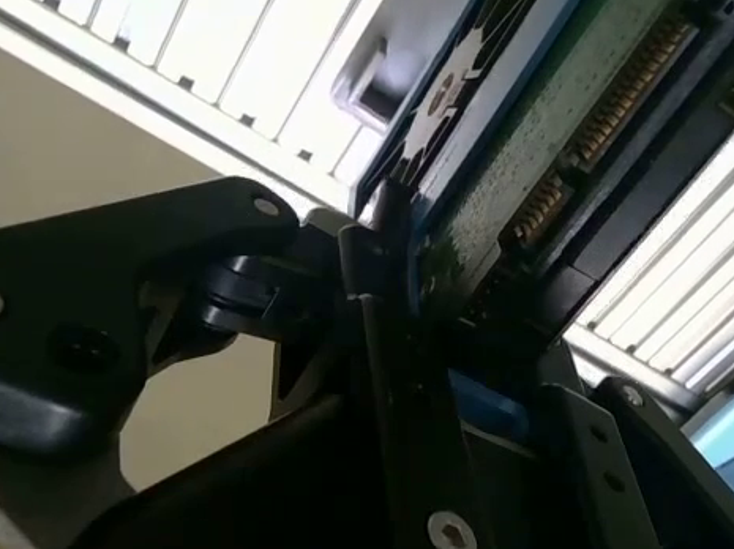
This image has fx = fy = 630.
(1) I'd like the distance from the camera to the spot at (537, 286). Give it in centimetres.
Solution: about 10.9 centimetres
(2) What depth would a depth sensor at the camera report for the spot at (384, 205)? Give it in centimetres.
Solution: about 14.9 centimetres
(3) Estimate depth: the spot at (196, 478). Give it in centimetres.
Solution: about 7.0 centimetres
(4) The spot at (471, 92): less than 40 centimetres from camera? Write 1 for yes and 0 for no.
Solution: 1
(5) Tell me how far it is between the spot at (644, 338) and the spot at (602, 335). Give it in centimetres.
Solution: about 3.2 centimetres
(6) What is the depth value of the spot at (253, 144)? Give it in centimetres.
Solution: about 39.3 centimetres
(7) Depth of the spot at (602, 335) from the viewer? Give it in centimetres.
Solution: about 45.0 centimetres
(8) What depth does the camera see the spot at (644, 338) at? Give it in centimetres.
Solution: about 44.8 centimetres
